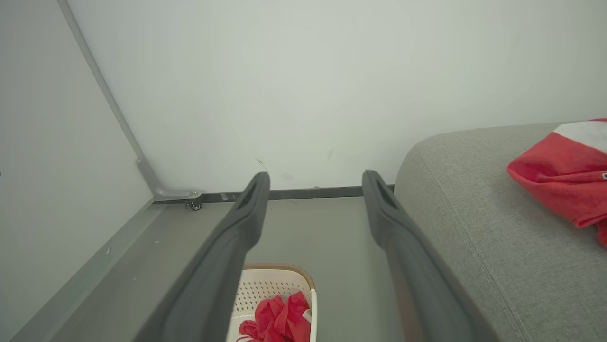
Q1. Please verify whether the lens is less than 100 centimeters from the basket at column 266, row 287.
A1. Yes

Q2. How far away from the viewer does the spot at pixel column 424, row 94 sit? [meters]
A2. 0.662 meters

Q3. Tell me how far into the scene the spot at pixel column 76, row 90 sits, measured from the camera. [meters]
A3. 0.709 meters

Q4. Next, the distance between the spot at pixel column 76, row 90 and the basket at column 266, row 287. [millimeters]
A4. 848 millimeters

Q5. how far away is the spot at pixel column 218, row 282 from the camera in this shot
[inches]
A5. 2.7 inches

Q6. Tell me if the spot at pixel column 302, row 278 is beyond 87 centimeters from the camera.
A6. No

